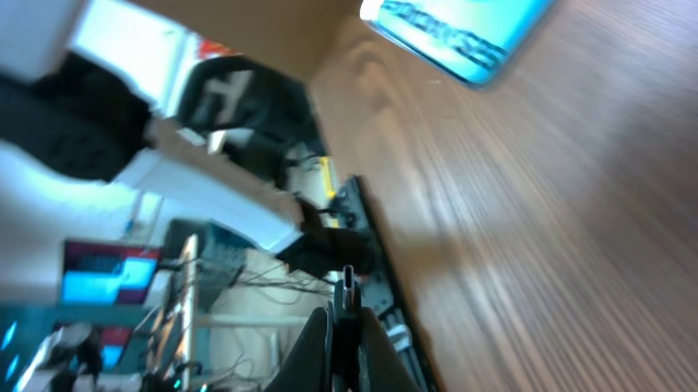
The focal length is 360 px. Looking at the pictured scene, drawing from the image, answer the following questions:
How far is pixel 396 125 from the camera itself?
1.843ft

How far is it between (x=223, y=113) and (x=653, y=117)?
1828 millimetres

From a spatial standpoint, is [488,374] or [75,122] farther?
[488,374]

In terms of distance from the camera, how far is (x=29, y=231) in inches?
118.94

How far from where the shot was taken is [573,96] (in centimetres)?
33.7

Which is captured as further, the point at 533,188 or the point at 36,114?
the point at 533,188

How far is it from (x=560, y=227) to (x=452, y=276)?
13.4cm

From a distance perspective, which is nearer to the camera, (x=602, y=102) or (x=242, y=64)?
(x=602, y=102)

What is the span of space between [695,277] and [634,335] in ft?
0.193

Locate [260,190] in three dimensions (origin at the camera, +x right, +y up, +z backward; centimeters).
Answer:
(-9.8, 0.6, -40.8)

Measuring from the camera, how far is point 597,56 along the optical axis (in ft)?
1.068

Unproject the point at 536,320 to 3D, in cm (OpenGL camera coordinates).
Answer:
(17.6, -11.6, -32.5)

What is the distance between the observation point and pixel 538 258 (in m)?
0.334

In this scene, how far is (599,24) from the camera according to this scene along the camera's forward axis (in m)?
0.330

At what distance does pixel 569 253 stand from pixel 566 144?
10.3 cm

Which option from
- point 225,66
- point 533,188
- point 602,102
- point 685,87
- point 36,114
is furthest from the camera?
point 225,66

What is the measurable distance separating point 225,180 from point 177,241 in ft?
10.270

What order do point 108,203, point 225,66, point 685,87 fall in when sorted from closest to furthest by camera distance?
point 685,87 → point 225,66 → point 108,203

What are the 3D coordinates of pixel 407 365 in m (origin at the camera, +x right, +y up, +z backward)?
(0.075, -0.207, -0.427)

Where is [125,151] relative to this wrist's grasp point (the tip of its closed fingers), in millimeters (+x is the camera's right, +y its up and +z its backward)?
(-180, 70, -194)

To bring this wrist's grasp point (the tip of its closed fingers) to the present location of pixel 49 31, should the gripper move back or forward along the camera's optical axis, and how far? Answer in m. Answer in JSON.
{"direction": "forward", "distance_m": 0.132}

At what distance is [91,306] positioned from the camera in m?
1.509

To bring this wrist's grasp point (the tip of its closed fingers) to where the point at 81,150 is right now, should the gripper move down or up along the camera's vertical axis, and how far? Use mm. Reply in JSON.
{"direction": "up", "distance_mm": 70}

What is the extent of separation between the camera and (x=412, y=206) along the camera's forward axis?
495mm

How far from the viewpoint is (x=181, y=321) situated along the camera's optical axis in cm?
141.5

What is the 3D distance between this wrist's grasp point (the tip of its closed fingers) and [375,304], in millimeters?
404

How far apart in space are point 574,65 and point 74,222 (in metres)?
3.822
